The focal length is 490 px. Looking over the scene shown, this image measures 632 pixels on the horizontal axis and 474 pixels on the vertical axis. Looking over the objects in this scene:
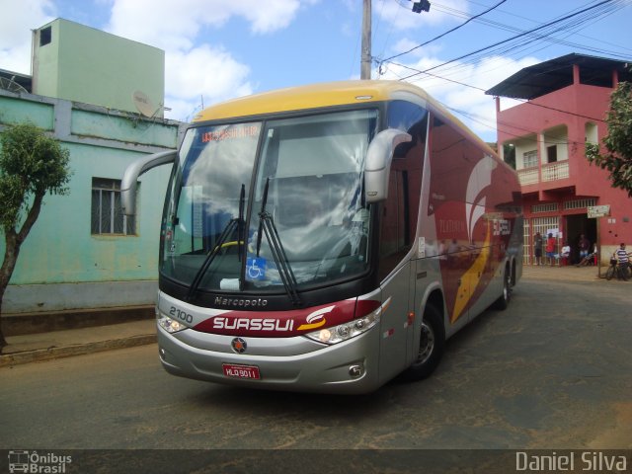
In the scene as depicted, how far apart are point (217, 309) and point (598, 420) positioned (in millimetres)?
3469

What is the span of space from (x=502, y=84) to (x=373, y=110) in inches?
974

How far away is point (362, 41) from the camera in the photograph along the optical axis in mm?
13062

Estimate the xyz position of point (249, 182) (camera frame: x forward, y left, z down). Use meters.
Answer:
(4.39, 0.60, -0.49)

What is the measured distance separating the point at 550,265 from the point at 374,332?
77.7ft

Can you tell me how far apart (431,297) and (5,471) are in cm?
426

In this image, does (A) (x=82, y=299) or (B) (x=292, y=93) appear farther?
(A) (x=82, y=299)

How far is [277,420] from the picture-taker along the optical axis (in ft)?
14.1

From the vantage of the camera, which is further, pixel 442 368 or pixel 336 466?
pixel 442 368

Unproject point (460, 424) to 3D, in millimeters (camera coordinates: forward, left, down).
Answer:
(4188, -1237, 1601)

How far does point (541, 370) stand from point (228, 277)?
396 centimetres

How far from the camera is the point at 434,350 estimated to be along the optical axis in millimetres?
5582

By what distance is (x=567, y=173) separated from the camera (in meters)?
23.3

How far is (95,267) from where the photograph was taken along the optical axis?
966 centimetres

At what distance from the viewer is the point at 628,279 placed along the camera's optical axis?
18.1m

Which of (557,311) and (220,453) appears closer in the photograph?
(220,453)

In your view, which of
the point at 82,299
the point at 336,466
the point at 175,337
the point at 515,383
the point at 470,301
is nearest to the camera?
the point at 336,466

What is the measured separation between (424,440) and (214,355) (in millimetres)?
1838

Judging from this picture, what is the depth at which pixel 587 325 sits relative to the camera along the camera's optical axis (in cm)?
856

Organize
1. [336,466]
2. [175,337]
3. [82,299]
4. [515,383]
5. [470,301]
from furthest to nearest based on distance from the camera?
[82,299] > [470,301] > [515,383] > [175,337] > [336,466]

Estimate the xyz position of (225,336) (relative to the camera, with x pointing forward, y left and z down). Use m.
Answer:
(4.12, 0.76, 0.84)

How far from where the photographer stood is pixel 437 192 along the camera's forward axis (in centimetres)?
570

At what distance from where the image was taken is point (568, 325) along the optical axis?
8.55 meters
